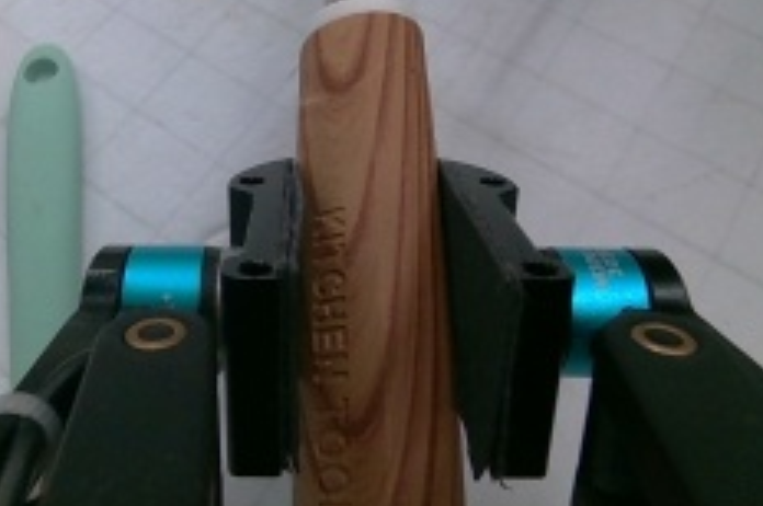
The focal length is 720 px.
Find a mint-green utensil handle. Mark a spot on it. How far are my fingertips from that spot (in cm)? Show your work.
Where the fingertips would meet: pixel (357, 233), depth: about 11.4 cm
Mint-green utensil handle: pixel (41, 133), depth: about 15.5 cm
Ahead = object depth - fingertip depth = 15.5 - 11.4 = 4.1 cm
Right of the fingertips: about -6.5 cm
Down from the fingertips: about -1.9 cm
Distance = sqrt(ahead^2 + right^2 + down^2) = sqrt(4.1^2 + (-6.5)^2 + (-1.9)^2) = 7.9 cm
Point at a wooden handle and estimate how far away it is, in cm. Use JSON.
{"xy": [379, 504], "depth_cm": 7.2}
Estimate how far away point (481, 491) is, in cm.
12.2
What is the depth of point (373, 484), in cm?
7.2
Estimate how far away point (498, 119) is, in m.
0.158
